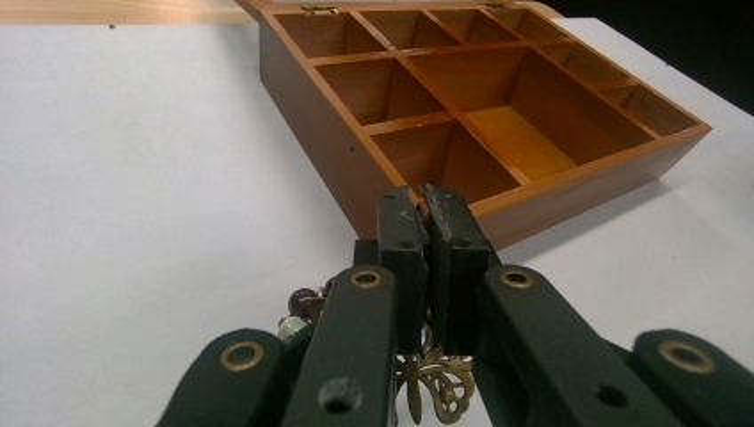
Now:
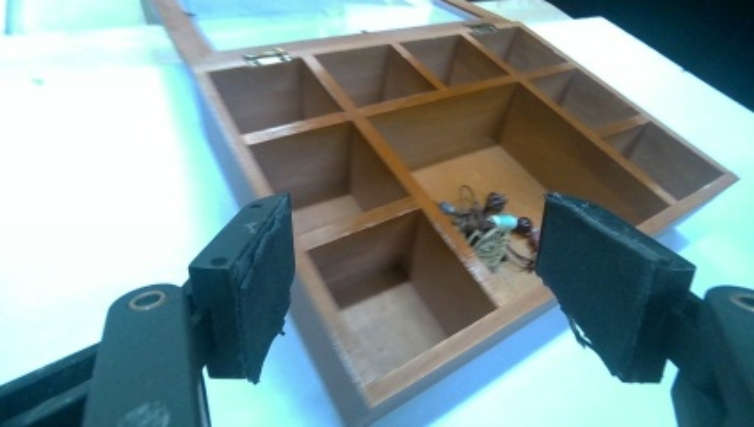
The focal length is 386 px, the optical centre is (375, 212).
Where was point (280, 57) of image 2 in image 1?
[330, 11]
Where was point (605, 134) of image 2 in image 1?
[603, 88]
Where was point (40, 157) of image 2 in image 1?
[121, 82]
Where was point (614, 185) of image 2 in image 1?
[609, 128]
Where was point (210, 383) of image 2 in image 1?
[282, 249]
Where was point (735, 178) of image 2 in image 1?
[708, 128]
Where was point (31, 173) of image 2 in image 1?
[116, 93]
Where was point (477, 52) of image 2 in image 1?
[492, 23]
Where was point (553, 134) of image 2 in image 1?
[558, 89]
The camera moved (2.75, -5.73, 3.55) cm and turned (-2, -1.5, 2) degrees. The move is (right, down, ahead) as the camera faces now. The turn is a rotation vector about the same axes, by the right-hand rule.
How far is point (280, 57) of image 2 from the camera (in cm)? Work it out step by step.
Match in image 1: (330, 11)
Lens distortion: small
Without the rotation = (330, 11) rotated by (2, 1.5, -2) degrees = (332, -4)
Shift in y = -4 − 57 = -61 px
Pixels from centre = -4 − 212 = -216 px
Depth = (focal length × move down − pixels from centre × move ahead) / shift = (386 × (-5.73) − (-216) × 3.55) / (-61) = (-2211.78 − (-766.8)) / (-61) = -1444.98 / (-61) = 23.7 cm
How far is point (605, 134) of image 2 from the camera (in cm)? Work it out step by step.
Match in image 1: (603, 88)
Lens distortion: small
Without the rotation = (603, 88) rotated by (2, 1.5, -2) degrees = (615, 62)
Shift in y = 62 − 134 = -72 px
Pixels from centre = 62 − 212 = -150 px
Depth = (focal length × move down − pixels from centre × move ahead) / shift = (386 × (-5.73) − (-150) × 3.55) / (-72) = (-2211.78 − (-532.5)) / (-72) = -1679.28 / (-72) = 23.3 cm
